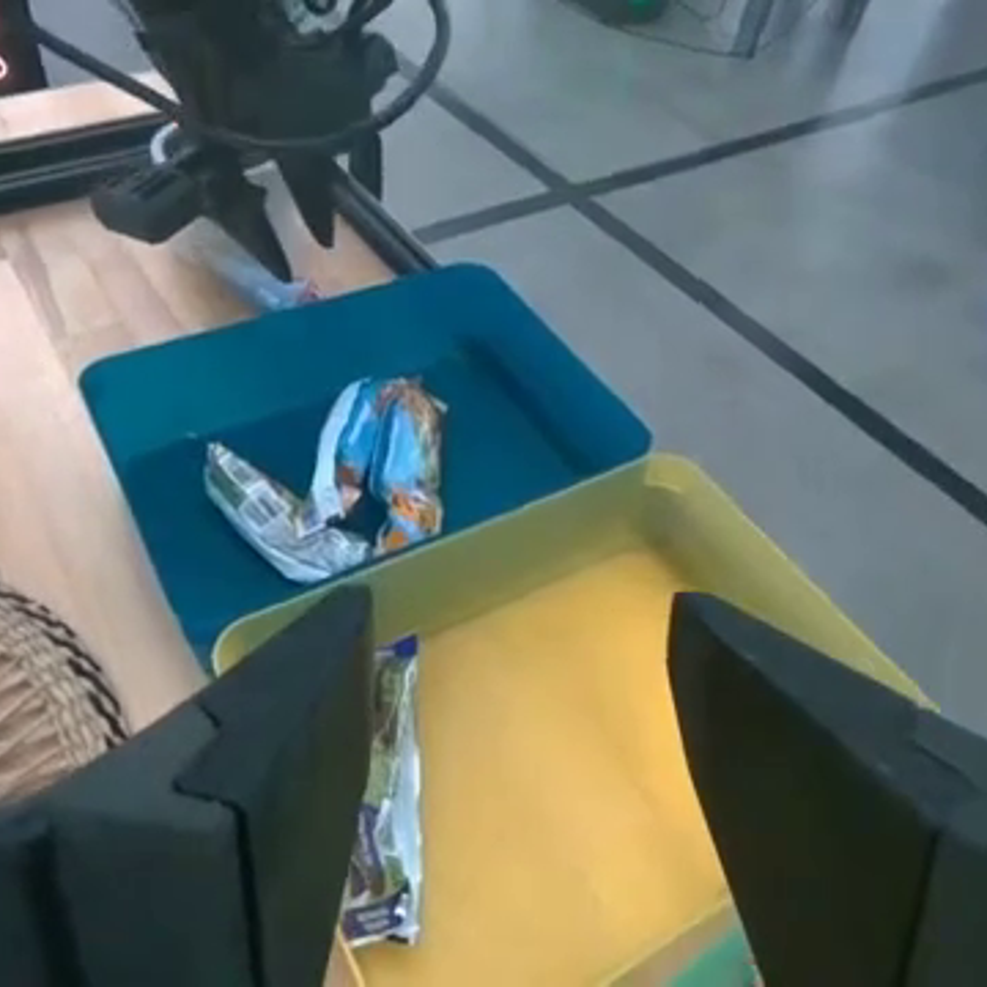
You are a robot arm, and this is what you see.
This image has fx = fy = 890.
Q: Give a pixel on a blue tray, and its distance along the optical axis in millimetres.
A: <355, 481>, 483 millimetres
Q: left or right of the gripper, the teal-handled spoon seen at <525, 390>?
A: I can't answer that: there isn't a teal-handled spoon in the photo.
